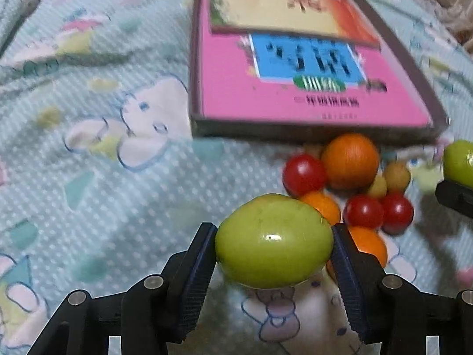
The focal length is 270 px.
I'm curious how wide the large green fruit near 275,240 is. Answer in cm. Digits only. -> 4.7
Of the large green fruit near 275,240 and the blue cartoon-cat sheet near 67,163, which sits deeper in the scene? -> blue cartoon-cat sheet
